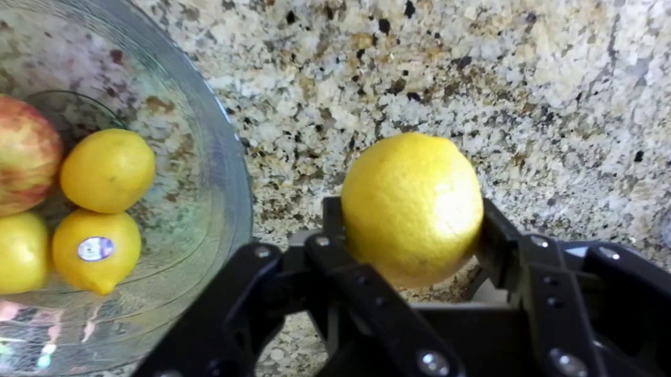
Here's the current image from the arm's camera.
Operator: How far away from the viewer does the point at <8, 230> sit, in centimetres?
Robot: 26.7 centimetres
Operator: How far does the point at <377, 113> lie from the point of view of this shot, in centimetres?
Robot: 32.4 centimetres
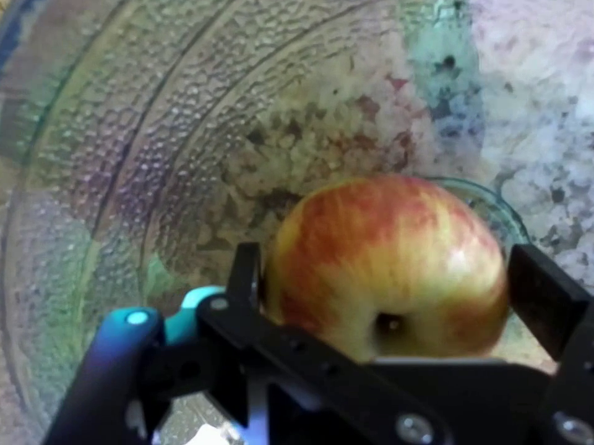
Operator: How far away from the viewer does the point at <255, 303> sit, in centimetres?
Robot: 13.1 centimetres
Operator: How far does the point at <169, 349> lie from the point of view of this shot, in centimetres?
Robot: 11.1 centimetres
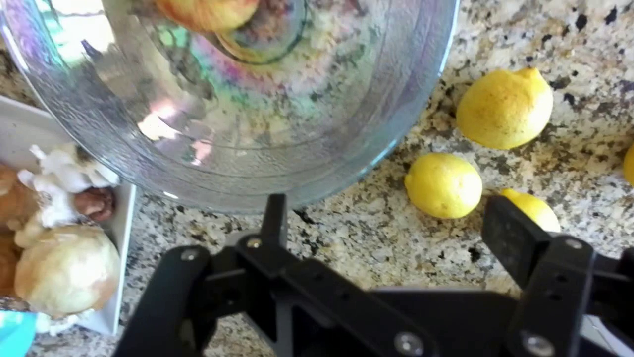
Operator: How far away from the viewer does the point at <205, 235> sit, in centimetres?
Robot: 42.2 centimetres
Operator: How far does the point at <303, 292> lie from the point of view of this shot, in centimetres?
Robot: 8.6 centimetres
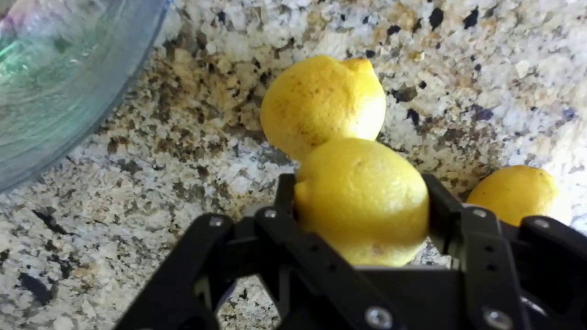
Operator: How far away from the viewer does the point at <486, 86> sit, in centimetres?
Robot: 22.2 centimetres
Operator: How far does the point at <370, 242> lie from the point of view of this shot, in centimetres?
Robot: 13.2 centimetres
